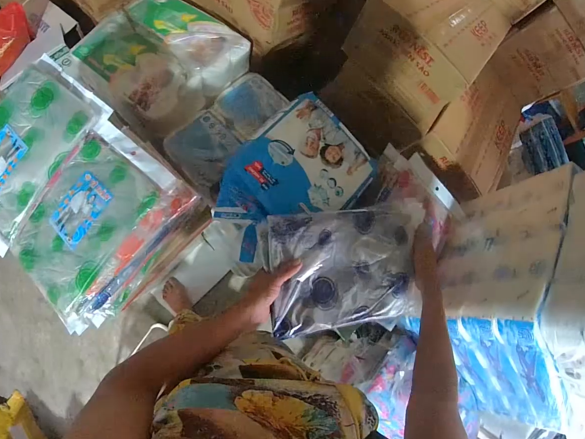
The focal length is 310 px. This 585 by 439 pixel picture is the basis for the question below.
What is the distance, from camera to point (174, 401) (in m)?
0.23

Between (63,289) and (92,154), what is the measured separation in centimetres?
24.4

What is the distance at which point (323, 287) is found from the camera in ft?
1.69

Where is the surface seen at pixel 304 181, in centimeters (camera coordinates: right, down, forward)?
(2.3, -7.1, 56.8)

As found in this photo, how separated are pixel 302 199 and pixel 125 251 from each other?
32.3cm

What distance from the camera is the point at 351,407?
0.24 m

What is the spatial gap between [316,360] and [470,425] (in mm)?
684

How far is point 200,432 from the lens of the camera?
17.3 cm

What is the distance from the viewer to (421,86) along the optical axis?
63.6cm

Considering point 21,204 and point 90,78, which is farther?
point 90,78

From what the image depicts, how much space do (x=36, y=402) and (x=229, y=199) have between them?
57.11 inches

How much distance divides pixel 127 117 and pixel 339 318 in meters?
0.73

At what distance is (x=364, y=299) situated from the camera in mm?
537

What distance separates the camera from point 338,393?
263 millimetres

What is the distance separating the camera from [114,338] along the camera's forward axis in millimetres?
1048

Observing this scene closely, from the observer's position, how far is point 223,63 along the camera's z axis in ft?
2.64

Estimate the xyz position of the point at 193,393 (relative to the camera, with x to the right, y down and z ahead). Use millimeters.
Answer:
(-83, 157, 231)

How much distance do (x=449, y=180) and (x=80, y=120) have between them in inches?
36.67

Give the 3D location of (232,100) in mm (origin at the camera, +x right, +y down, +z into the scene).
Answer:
(-166, -356, 848)
